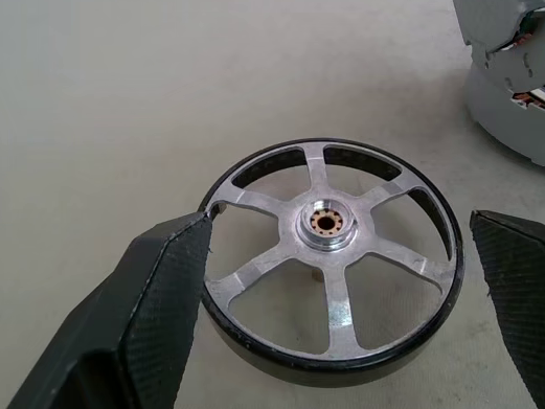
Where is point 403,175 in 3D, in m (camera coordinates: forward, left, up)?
(0.131, -0.042, 0.009)

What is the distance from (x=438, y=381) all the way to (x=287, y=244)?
0.212ft

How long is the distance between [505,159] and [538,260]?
0.13 m

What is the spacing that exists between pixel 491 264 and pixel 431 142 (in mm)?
110

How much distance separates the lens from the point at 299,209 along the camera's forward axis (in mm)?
122

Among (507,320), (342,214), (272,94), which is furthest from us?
(272,94)

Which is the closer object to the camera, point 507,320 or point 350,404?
point 507,320

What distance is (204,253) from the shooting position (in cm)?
10.4

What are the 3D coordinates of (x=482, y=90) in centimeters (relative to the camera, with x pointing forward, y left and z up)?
(17.6, -9.3, 5.1)

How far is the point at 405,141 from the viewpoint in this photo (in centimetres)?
18.8

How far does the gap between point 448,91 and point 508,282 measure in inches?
5.98

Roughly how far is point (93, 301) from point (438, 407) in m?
0.11

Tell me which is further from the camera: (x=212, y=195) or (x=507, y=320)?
(x=212, y=195)

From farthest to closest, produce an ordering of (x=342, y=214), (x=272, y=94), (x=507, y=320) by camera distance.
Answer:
1. (x=272, y=94)
2. (x=342, y=214)
3. (x=507, y=320)

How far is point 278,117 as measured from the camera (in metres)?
0.20

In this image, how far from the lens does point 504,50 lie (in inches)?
5.79

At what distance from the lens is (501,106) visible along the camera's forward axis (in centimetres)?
16.8

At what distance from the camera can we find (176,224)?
0.09m

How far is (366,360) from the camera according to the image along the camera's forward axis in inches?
3.88

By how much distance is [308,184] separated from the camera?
16.3 cm

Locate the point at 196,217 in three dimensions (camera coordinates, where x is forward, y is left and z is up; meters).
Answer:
(0.102, 0.018, -0.003)

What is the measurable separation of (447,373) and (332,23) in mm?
206

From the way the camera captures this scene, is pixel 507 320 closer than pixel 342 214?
Yes
